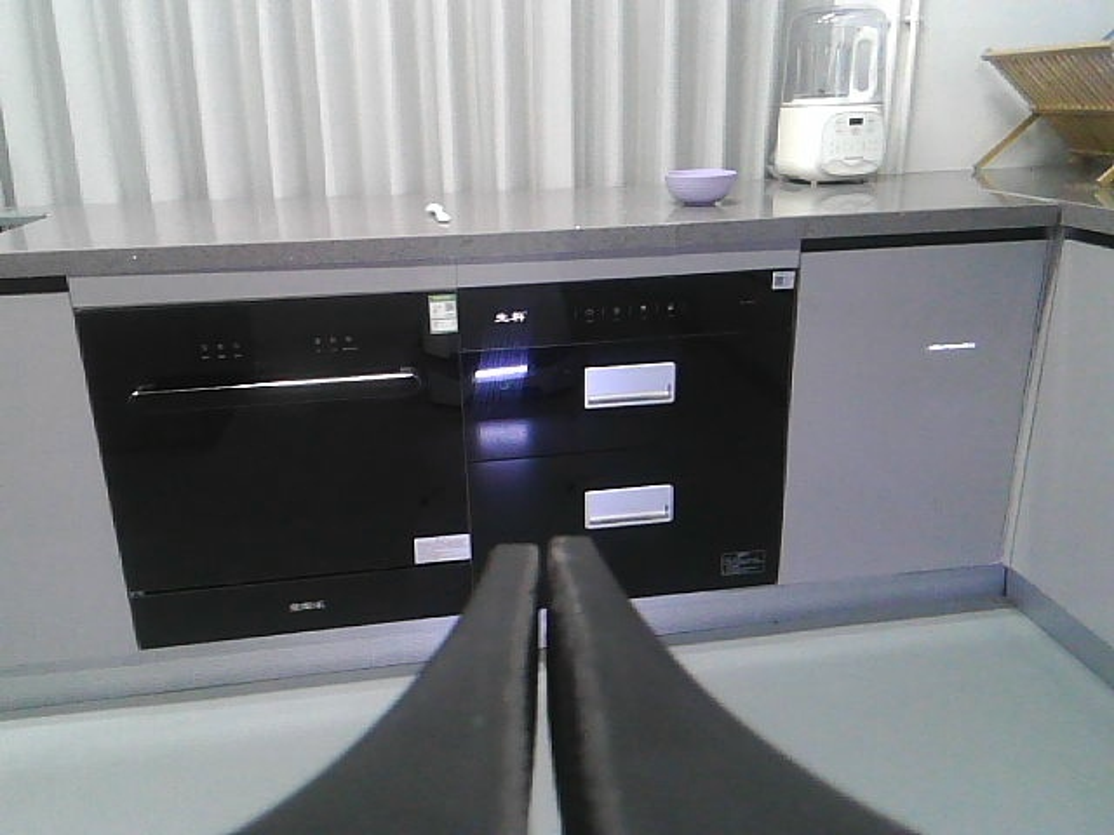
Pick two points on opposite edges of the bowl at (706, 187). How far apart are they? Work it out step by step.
True size ≈ 11.5 cm
Edge pixels: (667, 187), (731, 187)
Size in pixels = 731 − 667 = 64 px
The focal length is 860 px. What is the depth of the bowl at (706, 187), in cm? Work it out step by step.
Distance = focal length × true size ÷ size in pixels = 860 × 11.5 ÷ 64 = 154.5 cm
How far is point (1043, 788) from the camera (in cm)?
130.1
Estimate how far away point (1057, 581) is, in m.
1.574
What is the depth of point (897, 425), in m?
1.594
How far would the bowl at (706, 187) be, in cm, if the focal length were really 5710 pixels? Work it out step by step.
Distance = focal length × true size ÷ size in pixels = 5710 × 11.5 ÷ 64 = 1026.0 cm
